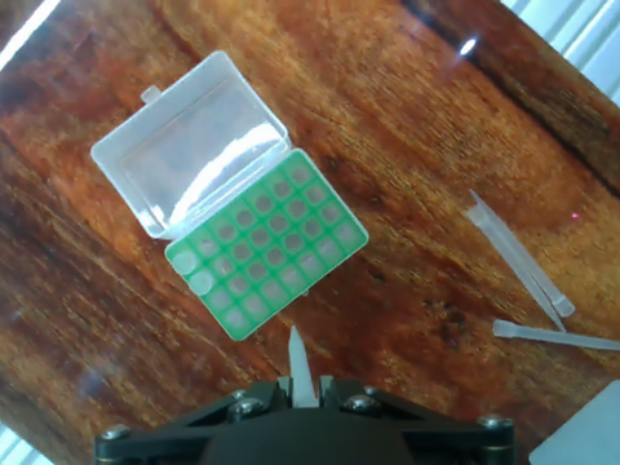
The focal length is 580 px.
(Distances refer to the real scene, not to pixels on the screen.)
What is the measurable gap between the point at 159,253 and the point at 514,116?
360 mm

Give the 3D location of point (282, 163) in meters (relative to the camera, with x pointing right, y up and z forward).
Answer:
(-0.020, 0.049, 0.413)

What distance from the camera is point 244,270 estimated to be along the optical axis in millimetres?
417

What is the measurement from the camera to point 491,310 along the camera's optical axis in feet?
1.853

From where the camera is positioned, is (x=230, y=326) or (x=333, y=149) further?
(x=333, y=149)

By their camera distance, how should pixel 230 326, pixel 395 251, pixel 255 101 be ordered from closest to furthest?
pixel 230 326
pixel 255 101
pixel 395 251

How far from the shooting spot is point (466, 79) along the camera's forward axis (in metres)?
0.549

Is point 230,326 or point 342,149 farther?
point 342,149

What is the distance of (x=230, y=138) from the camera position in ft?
1.733

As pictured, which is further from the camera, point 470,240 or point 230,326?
point 470,240

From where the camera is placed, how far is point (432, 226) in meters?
0.557

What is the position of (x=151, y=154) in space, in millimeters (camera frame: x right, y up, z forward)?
(-141, 70, 522)

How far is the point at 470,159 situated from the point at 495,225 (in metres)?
0.067

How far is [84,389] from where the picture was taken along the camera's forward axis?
0.555 m

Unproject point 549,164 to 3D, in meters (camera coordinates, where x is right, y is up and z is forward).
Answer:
(0.229, 0.065, 0.557)

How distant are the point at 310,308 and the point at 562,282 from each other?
24.5 centimetres

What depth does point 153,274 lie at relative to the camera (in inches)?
21.64

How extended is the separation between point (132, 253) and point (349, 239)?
0.764ft

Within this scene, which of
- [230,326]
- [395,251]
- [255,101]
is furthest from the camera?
[395,251]

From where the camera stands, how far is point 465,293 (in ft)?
1.846

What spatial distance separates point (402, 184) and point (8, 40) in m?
0.382

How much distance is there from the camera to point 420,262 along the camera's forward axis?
55.9cm

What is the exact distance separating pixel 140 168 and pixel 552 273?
39.7 cm
